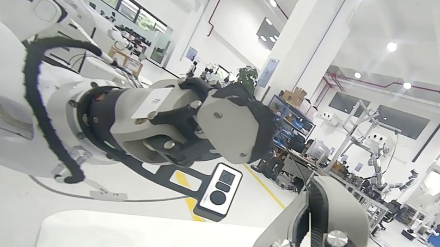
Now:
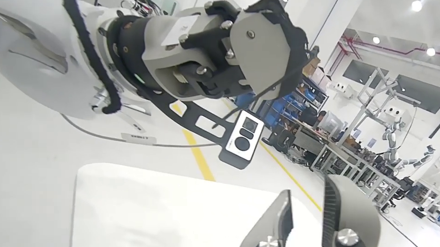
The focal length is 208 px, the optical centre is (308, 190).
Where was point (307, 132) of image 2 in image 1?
[296, 159]
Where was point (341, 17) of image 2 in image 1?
[324, 56]
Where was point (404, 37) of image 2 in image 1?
[382, 73]
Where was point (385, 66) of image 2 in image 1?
[367, 98]
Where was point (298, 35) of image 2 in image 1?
[266, 112]
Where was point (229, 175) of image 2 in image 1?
hidden
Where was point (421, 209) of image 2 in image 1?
[410, 231]
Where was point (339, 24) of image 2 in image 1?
[322, 62]
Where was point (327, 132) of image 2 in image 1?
[315, 159]
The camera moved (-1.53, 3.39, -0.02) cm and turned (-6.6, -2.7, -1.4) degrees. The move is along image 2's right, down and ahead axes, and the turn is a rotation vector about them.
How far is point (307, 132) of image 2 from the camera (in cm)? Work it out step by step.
In image 1: (296, 159)
Lens distortion: small
Corrected for the turn = (296, 159) rotated by (6.6, 2.7, 1.4) degrees = (307, 134)
Disparity in y = 134 - 132 = 2 px, too small to triangulate
Depth by eye ≈ 436.6 cm
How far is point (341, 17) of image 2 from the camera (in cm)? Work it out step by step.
In image 1: (324, 56)
Lens distortion: small
Corrected for the turn = (324, 56) rotated by (6.6, 2.7, 1.4) degrees = (340, 19)
Disparity in y = 19 - 17 = 2 px, too small to triangulate
Depth by eye ≈ 505.1 cm
